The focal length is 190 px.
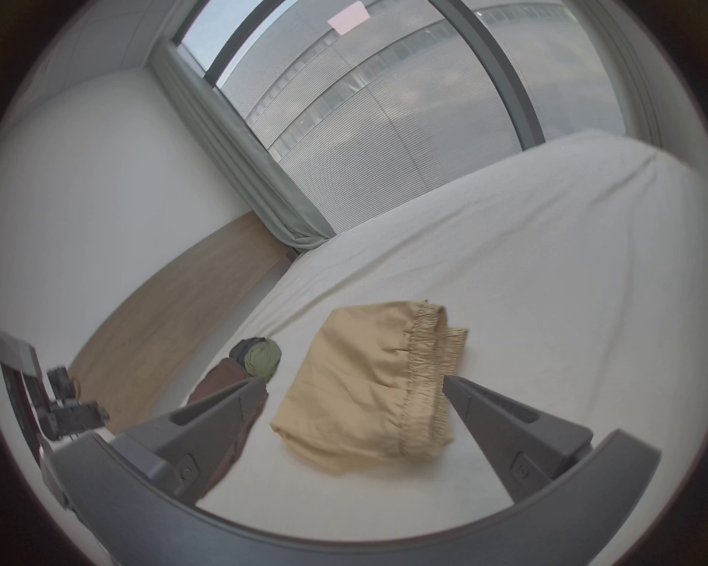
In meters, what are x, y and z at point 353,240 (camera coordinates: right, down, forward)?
(-0.001, -0.208, 0.899)

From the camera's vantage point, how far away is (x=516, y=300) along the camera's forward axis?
0.204 metres

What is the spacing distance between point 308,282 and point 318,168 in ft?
2.580

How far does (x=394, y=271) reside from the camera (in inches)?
17.61

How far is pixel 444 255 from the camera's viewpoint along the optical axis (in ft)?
1.234

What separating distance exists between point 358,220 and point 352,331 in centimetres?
104.7

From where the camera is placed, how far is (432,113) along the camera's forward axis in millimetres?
739

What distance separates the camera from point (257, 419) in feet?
1.001

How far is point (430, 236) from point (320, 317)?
1.169ft

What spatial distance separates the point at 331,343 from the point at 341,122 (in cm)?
116.5

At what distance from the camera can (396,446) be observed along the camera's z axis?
0.436 feet

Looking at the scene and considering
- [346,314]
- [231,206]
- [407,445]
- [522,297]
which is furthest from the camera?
[231,206]

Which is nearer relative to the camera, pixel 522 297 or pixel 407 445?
pixel 407 445

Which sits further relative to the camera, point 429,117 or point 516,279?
point 429,117

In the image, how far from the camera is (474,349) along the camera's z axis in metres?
0.199

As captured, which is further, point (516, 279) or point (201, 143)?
point (201, 143)

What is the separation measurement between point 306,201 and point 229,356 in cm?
98.6

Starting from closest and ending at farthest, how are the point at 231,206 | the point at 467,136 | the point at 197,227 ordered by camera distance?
the point at 467,136 → the point at 197,227 → the point at 231,206

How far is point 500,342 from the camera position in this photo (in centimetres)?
18.2

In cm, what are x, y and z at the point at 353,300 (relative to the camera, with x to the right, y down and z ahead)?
(0.1, 3.9, 45.3)

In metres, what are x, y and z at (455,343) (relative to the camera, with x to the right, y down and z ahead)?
(0.112, 0.066, 0.190)

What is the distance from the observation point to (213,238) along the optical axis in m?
0.917

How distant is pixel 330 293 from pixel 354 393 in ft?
1.235
